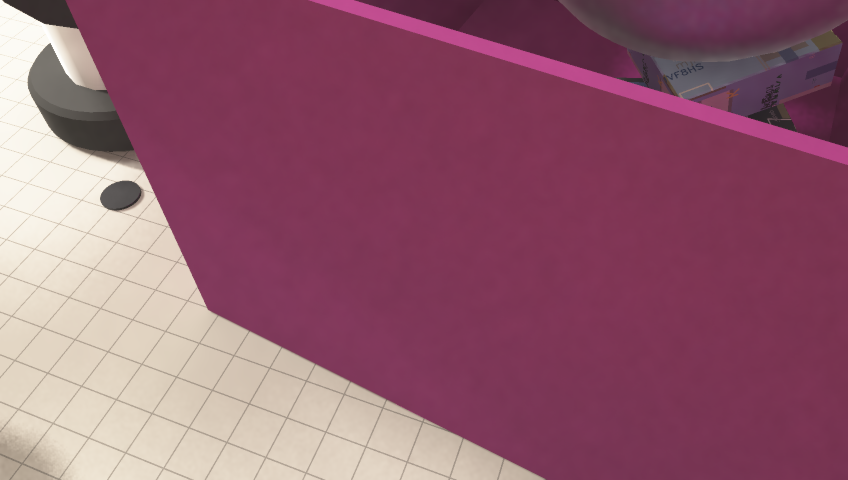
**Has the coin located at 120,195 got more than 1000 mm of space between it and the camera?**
No

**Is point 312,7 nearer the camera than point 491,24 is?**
Yes

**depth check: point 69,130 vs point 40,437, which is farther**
Point 69,130

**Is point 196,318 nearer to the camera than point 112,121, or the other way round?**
Point 196,318

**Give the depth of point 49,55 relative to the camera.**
465 mm

